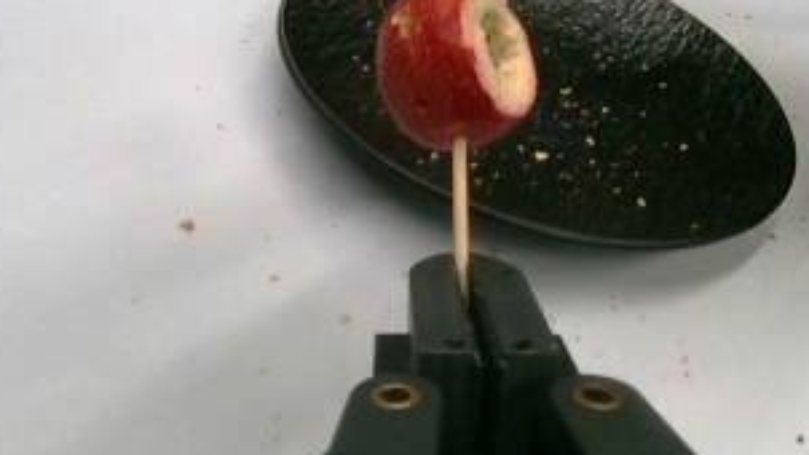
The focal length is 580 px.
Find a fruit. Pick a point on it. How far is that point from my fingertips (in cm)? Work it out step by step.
Where the fingertips would meet: pixel (452, 303), depth: about 11.2 cm
Fruit: pixel (456, 76), depth: about 8.4 cm
Forward = object depth - fingertip depth = 8.4 - 11.2 = -2.8 cm
Right of the fingertips: about -0.2 cm
Down from the fingertips: about -3.5 cm
Distance = sqrt(forward^2 + right^2 + down^2) = sqrt((-2.8)^2 + (-0.2)^2 + (-3.5)^2) = 4.5 cm
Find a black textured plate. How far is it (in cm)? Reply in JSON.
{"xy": [646, 159], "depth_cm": 22.0}
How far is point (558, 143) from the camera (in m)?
0.218
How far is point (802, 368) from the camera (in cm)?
18.2
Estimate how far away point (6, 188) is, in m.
0.171
